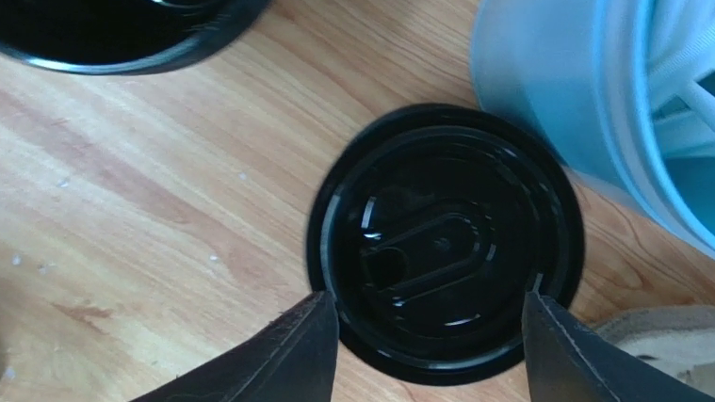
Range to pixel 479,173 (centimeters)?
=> 19.6
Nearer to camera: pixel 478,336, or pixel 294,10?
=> pixel 478,336
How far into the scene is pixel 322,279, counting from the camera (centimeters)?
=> 19.5
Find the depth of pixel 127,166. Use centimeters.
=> 27.5
